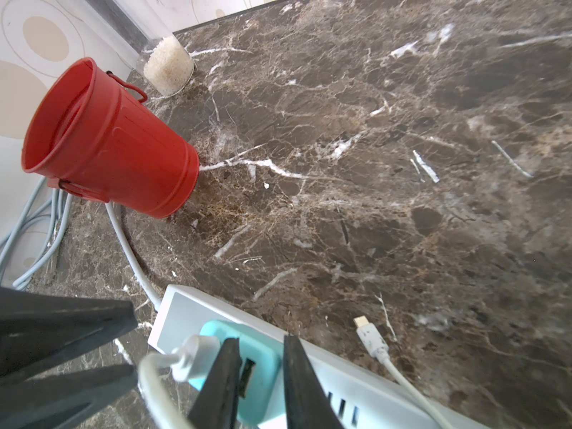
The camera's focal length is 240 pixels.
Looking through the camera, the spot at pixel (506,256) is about 14 cm away.
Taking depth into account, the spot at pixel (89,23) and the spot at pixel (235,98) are 38 cm apart.
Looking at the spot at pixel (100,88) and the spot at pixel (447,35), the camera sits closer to the spot at pixel (100,88).
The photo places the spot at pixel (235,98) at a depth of 27 cm.
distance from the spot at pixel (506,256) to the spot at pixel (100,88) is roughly 28 cm
